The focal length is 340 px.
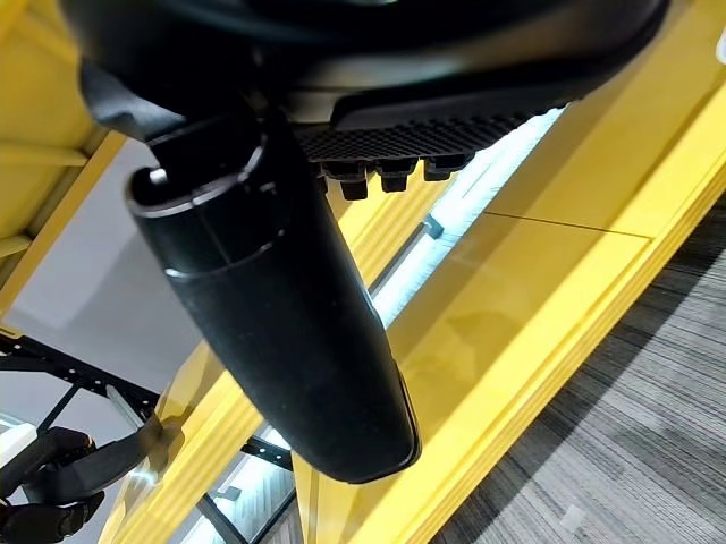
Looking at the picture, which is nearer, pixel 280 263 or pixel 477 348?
pixel 280 263

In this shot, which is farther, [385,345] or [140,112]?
[385,345]

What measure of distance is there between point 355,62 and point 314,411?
6.5cm

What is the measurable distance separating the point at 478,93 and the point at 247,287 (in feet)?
0.164

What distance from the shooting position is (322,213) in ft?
0.212

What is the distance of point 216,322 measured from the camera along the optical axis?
65 mm

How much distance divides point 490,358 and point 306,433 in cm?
53.9

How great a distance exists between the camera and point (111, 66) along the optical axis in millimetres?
47

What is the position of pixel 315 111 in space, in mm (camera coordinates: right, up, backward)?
(-8, 29, -59)

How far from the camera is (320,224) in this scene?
0.210ft

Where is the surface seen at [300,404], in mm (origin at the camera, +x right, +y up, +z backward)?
(-13, -26, -73)

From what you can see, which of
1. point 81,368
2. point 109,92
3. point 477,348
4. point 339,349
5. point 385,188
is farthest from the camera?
point 81,368

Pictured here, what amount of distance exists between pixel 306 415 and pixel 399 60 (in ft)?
0.222

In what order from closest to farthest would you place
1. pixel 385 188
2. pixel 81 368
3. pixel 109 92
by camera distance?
pixel 109 92 → pixel 385 188 → pixel 81 368

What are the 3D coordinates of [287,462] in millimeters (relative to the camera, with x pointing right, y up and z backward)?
(-191, -478, -904)

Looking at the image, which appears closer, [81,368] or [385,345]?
[385,345]

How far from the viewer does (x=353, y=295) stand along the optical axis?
0.071 metres

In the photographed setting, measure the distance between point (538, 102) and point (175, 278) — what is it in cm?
6.9

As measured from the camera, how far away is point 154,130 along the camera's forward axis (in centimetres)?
5.2

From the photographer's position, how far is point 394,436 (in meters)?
0.085

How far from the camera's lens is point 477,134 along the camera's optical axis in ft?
0.225

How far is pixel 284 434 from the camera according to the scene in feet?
0.259

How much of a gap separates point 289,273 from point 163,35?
37 millimetres
